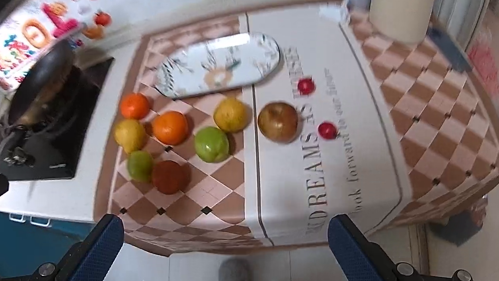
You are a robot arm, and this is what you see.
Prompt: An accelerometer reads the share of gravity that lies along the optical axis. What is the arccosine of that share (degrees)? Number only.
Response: 31

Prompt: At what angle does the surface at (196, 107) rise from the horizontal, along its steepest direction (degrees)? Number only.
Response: 0

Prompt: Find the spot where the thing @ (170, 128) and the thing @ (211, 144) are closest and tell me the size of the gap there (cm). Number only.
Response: 4

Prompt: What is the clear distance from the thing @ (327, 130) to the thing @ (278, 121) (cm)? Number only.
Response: 4

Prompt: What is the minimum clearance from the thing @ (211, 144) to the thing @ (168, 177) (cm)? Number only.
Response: 3

